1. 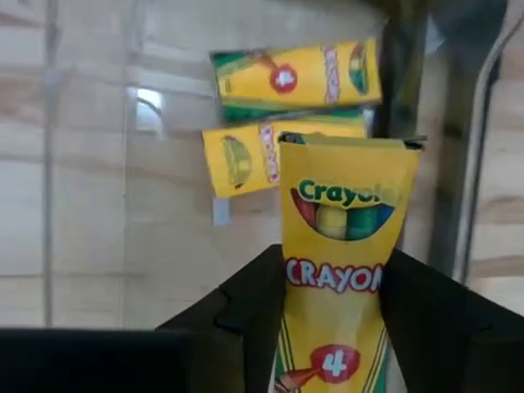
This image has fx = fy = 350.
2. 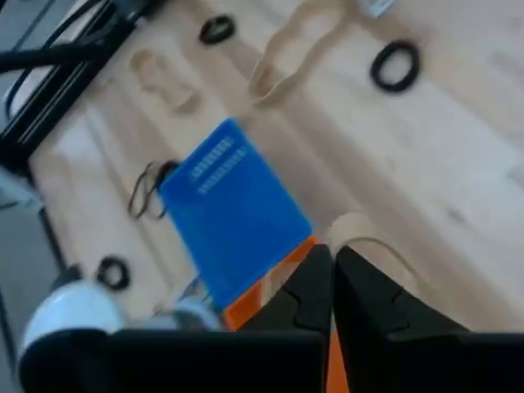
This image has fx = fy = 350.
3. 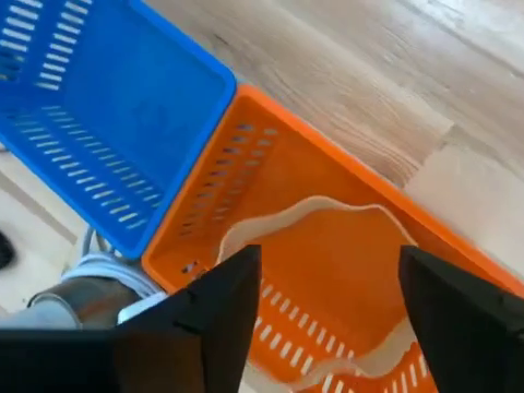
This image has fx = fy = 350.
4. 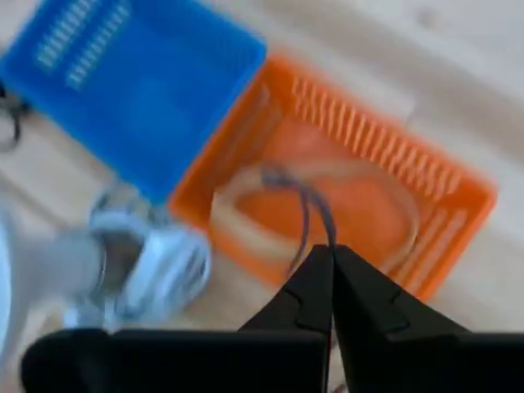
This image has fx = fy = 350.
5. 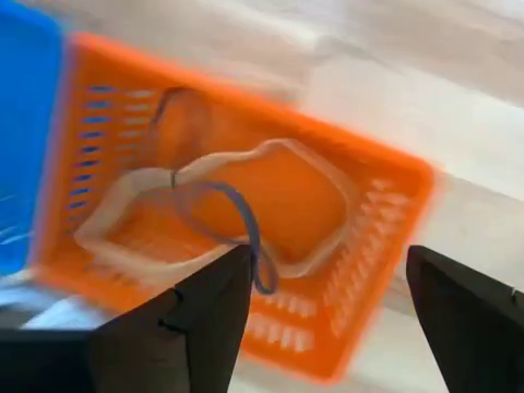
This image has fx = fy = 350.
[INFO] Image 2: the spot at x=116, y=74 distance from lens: 58 cm
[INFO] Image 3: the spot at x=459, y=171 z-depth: 18 cm
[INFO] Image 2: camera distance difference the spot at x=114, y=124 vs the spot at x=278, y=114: 14 cm
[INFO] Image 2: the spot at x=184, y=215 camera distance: 39 cm
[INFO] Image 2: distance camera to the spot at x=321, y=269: 8 cm
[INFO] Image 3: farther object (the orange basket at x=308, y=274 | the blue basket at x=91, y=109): the blue basket
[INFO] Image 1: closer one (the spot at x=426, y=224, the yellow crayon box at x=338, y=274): the yellow crayon box at x=338, y=274
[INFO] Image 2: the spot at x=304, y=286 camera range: 7 cm
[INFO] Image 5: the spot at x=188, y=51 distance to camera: 19 cm
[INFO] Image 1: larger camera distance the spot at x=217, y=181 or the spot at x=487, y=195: the spot at x=487, y=195
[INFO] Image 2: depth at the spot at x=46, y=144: 63 cm
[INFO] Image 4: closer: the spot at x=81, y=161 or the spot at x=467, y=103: the spot at x=467, y=103
